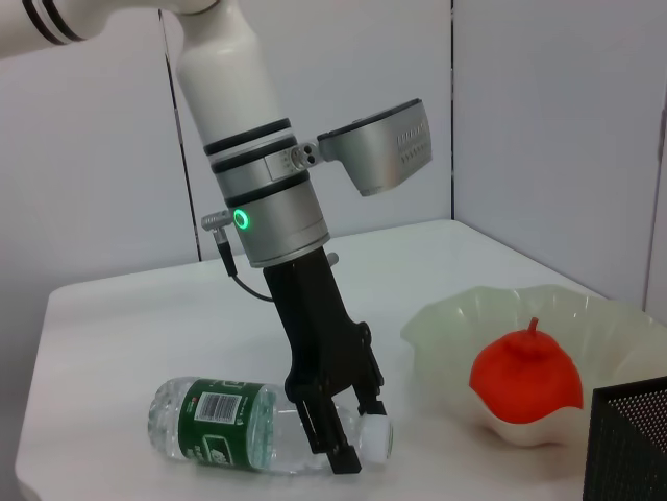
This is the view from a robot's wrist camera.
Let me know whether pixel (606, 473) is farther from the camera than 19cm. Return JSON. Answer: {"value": true}
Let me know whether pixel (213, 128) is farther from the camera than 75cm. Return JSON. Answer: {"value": false}
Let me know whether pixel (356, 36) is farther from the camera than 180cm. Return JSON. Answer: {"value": false}
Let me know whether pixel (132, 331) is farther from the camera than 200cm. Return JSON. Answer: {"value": false}
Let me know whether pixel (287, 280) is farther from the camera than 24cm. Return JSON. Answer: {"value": true}
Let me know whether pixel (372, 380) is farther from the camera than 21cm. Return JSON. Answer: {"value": true}
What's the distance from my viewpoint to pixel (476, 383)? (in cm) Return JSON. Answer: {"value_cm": 49.0}
